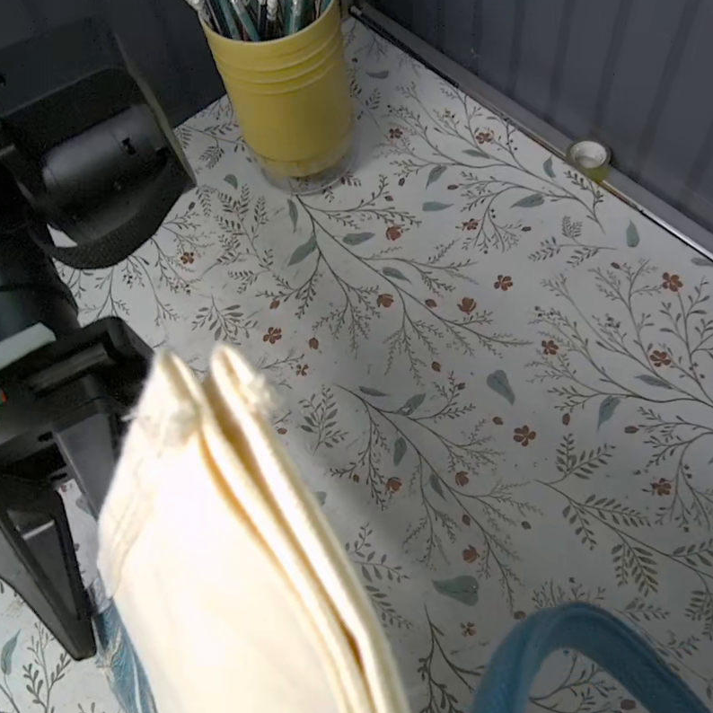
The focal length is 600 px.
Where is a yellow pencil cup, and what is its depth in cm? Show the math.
Location: (286, 77)
Edges: (275, 39), (300, 179)
Size in pixels = √((300 − 275)² + (179 − 39)²) = 142 px
True size ≈ 12.4 cm
Depth = focal length × true size ÷ size in pixels = 600 × 12.4 ÷ 142 = 52.4 cm
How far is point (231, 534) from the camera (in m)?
0.092
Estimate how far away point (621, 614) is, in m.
0.419
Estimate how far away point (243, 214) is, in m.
0.597
